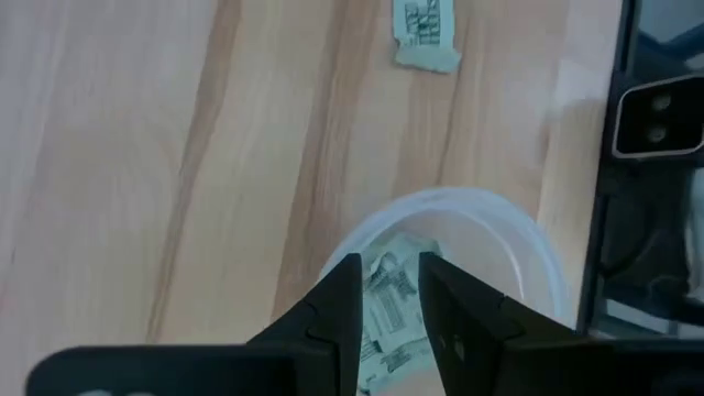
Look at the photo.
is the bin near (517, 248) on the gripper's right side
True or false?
True.
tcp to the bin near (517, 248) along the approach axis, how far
8.1 cm.
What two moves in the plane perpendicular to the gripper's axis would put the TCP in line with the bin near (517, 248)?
8.0 cm to the right and 3.6 cm down.
